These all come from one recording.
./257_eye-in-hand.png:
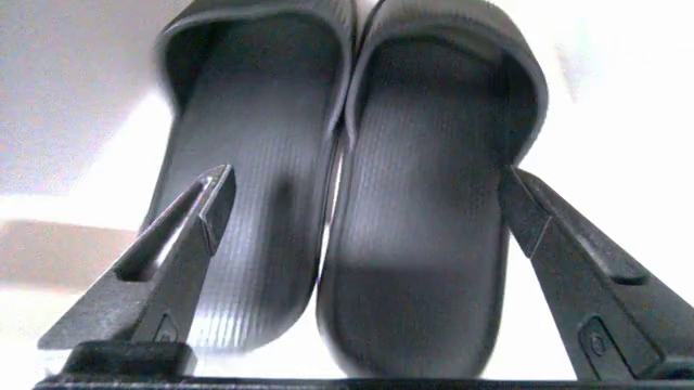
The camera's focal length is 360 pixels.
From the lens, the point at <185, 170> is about 17.9 centimetres away.
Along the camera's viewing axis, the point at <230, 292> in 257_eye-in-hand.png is 15.6 centimetres out.
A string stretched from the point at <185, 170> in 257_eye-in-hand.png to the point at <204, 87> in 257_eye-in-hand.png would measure 5.0 centimetres.
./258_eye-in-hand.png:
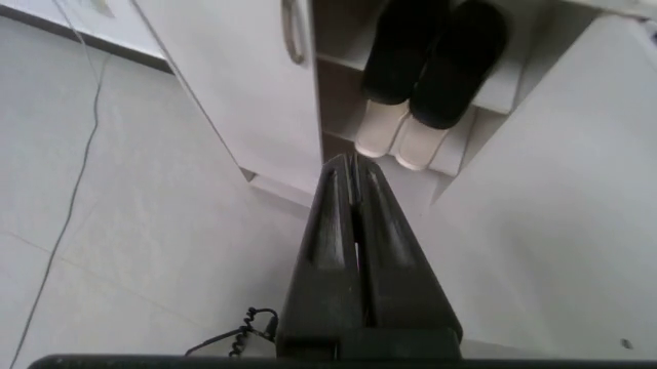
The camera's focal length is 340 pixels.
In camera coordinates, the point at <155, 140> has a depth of 117.8 centimetres.
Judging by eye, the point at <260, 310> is 96.5 centimetres from the camera.
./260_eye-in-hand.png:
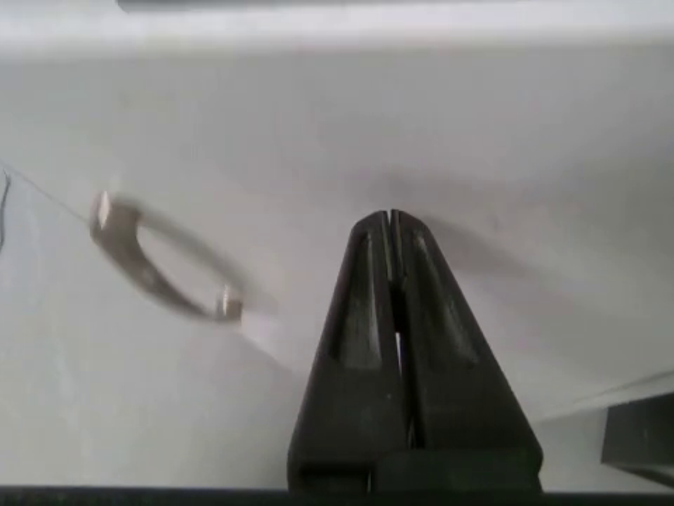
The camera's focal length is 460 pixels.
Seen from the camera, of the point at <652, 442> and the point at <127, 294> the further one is the point at <127, 294>.
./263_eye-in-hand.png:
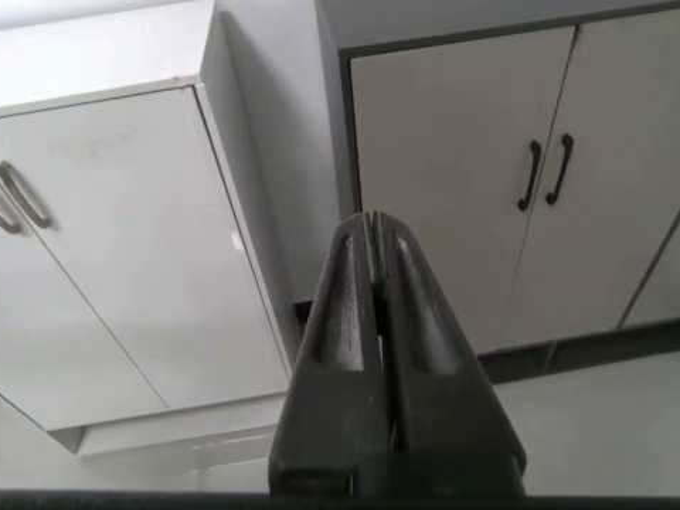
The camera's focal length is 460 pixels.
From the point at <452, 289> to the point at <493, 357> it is 35.0 centimetres.
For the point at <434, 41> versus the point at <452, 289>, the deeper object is the point at <452, 289>.
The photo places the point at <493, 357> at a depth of 110.6 centimetres.
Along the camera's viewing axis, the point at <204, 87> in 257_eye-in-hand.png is 19.4 centimetres out.
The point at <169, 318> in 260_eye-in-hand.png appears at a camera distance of 94.4 centimetres.
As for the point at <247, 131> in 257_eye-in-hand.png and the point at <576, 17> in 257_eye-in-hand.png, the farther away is the point at <576, 17> in 257_eye-in-hand.png.
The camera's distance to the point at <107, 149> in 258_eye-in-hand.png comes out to 119.1 centimetres.
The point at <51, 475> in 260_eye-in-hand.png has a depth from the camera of 89.2 centimetres.
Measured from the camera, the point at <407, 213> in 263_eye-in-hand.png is 69.1 centimetres away.
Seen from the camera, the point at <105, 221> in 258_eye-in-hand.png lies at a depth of 110.9 centimetres.
